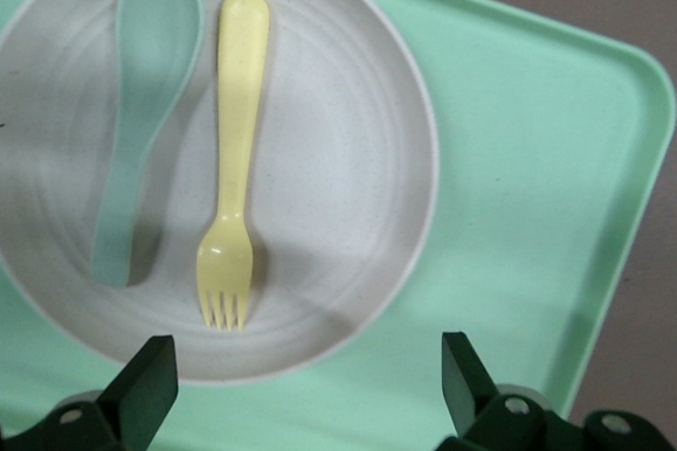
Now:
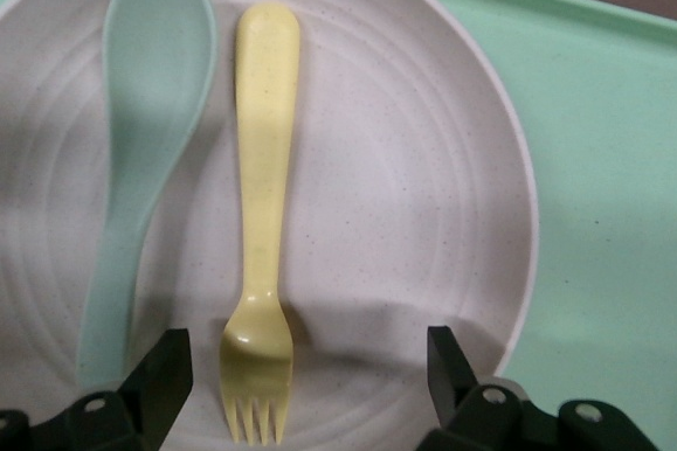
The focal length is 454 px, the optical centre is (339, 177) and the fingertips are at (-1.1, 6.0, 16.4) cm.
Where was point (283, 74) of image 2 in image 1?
[254, 48]
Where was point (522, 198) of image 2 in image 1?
[428, 155]
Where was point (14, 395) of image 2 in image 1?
[44, 278]
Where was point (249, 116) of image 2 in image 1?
[227, 80]
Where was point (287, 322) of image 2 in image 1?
[249, 239]
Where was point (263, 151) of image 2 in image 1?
[237, 108]
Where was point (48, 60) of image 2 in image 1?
[72, 27]
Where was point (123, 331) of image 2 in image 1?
[125, 243]
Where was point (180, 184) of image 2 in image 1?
[172, 129]
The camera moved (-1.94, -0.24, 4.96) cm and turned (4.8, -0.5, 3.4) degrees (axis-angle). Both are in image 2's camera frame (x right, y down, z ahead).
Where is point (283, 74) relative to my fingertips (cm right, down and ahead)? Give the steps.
Match in image 1: (254, 48)
Lens distortion: small
With the camera's turn undone = (254, 48) rotated by (-4.8, 0.5, -3.4) degrees = (253, 93)
Parallax in x = 253 - 283 = -30 px
Pixels from centre = 253 - 339 = -86 px
Depth = (focal length * move right - pixels from centre * move ahead) / parallax = (454 * (-1.94) - (-86) * 4.96) / (-30) = (-880.76 - (-426.56)) / (-30) = -454.2 / (-30) = 15.1 cm
Right of the camera = (x - centre x) * depth / focal length = (283 - 339) * 15.1 / 454 = -1.9 cm
Down from the camera = (y - centre y) * depth / focal length = (74 - 177) * 15.1 / 454 = -3.4 cm
Offset = (right, down, depth) - fingertips = (-1.9, -3.4, 15.1) - (-1.1, 6.0, 16.4) = (-0.8, -9.4, -1.3) cm
Would closing now pinch that exact spot? no
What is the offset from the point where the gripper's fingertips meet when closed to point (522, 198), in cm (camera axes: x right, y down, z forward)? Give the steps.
Match in image 1: (428, 155)
Lens distortion: small
With the camera's turn undone = (428, 155) rotated by (-4.8, 0.5, -3.4) degrees = (432, 188)
Parallax in x = 432 - 522 = -90 px
Pixels from centre = 432 - 339 = 93 px
Depth = (focal length * move right - pixels from centre * move ahead) / parallax = (454 * (-1.94) - 93 * 4.96) / (-90) = (-880.76 - 461.28) / (-90) = -1342.04 / (-90) = 14.9 cm
Right of the camera = (x - centre x) * depth / focal length = (522 - 339) * 14.9 / 454 = 6.0 cm
Down from the camera = (y - centre y) * depth / focal length = (198 - 177) * 14.9 / 454 = 0.7 cm
Offset = (right, down, depth) - fingertips = (6.0, 0.7, 14.9) - (-1.1, 6.0, 16.4) = (7.1, -5.3, -1.5) cm
Would closing now pinch that exact spot? no
